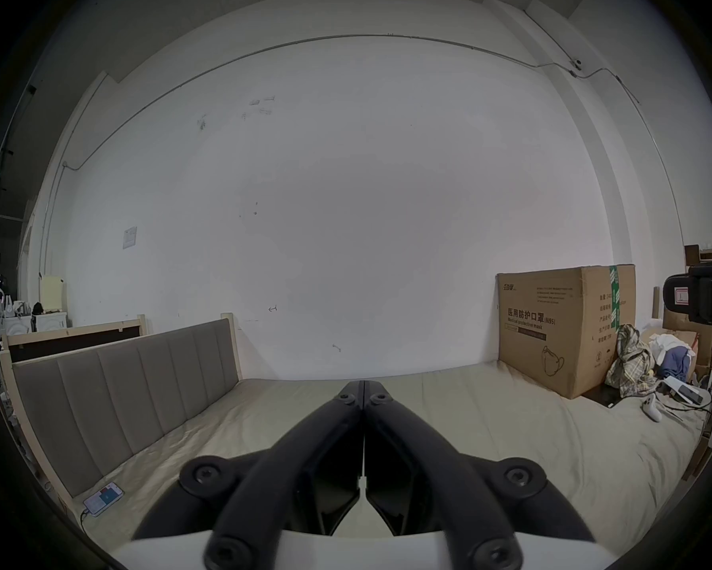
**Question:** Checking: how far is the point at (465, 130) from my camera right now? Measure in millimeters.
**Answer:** 1110 millimeters

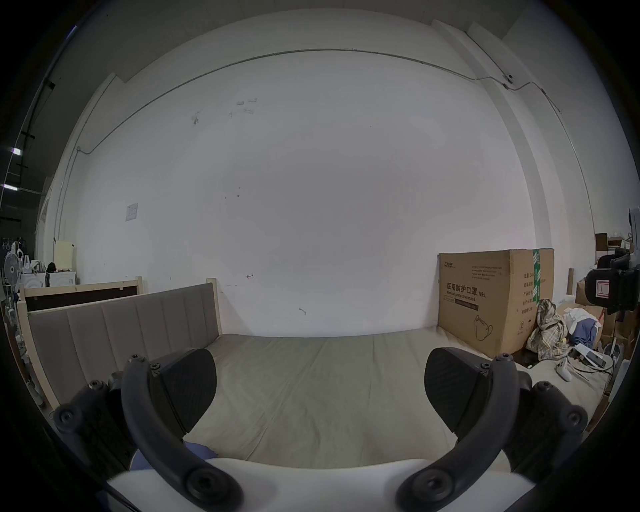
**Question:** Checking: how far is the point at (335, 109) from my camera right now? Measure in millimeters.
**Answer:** 1159 millimeters

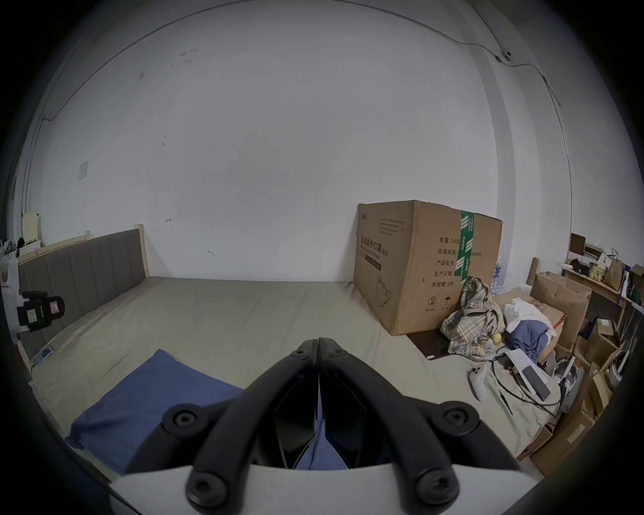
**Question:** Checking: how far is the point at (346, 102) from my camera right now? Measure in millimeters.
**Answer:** 940 millimeters

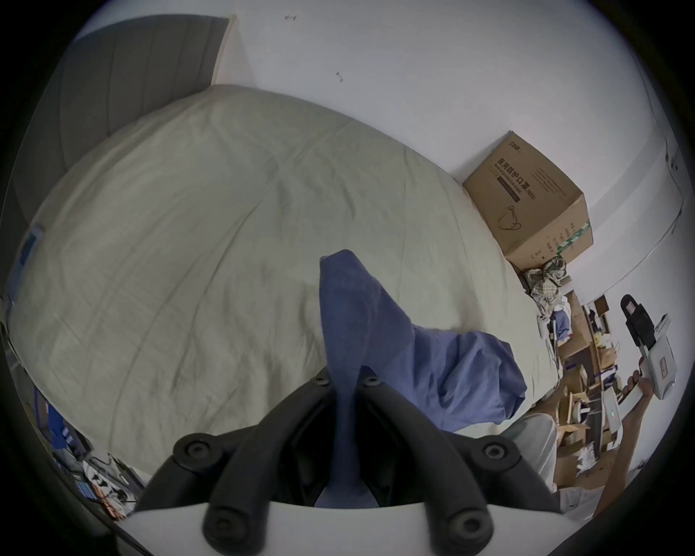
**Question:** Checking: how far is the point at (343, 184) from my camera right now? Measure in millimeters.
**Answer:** 400 millimeters

